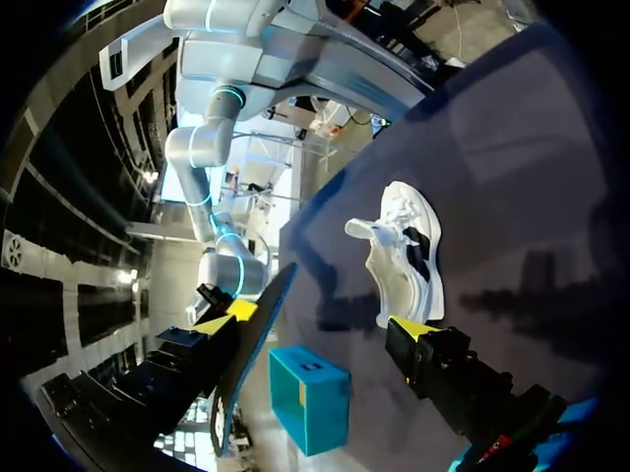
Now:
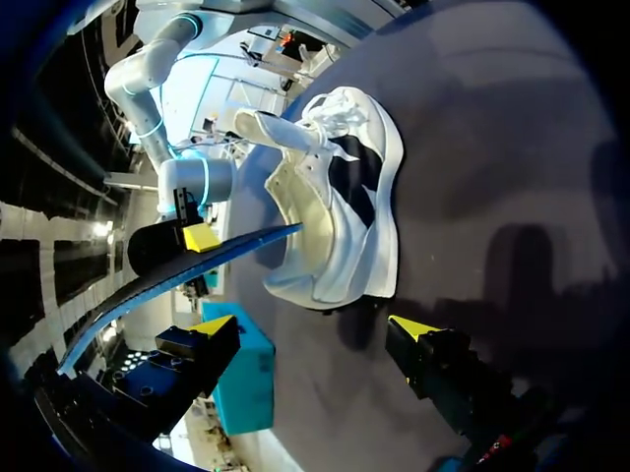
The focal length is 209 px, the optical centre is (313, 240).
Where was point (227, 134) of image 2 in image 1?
[250, 186]
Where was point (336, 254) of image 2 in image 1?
[415, 304]
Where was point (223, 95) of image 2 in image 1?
[243, 150]
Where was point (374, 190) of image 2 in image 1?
[428, 259]
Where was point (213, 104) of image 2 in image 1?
[234, 159]
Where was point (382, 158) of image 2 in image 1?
[430, 239]
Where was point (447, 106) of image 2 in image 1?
[465, 197]
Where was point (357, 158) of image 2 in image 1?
[418, 243]
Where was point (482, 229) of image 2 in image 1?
[488, 273]
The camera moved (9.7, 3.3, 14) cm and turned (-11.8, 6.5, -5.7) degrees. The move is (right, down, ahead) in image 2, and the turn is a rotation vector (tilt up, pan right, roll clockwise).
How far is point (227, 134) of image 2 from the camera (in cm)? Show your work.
Match in image 1: (250, 186)
Lens distortion: too large to triangulate
Depth ≈ 336.9 cm
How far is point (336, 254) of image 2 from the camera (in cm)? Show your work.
Match in image 1: (415, 304)
Lens distortion: too large to triangulate
Depth ≈ 16.9 cm
